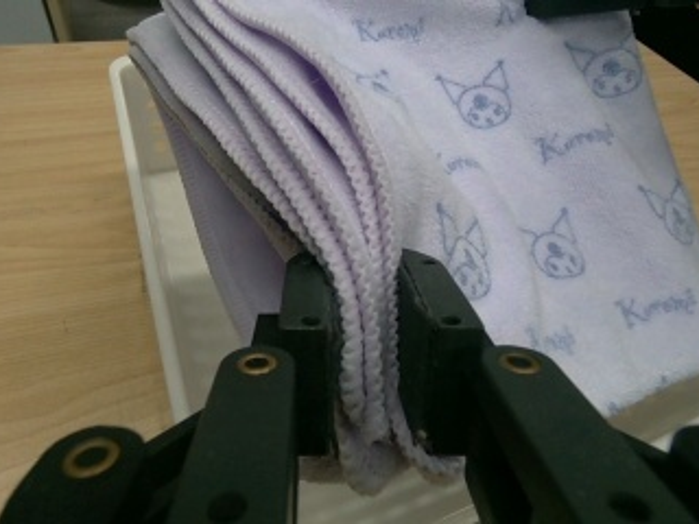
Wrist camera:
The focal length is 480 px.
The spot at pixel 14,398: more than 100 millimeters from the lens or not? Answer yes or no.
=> Yes
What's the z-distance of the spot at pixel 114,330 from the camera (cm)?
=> About 25.1 centimeters from the camera.
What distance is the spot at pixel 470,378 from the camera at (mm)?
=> The camera is 78 millimeters from the spot at pixel 470,378.
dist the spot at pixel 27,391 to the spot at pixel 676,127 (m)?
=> ~0.607 meters
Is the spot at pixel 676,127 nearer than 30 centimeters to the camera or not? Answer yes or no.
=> No
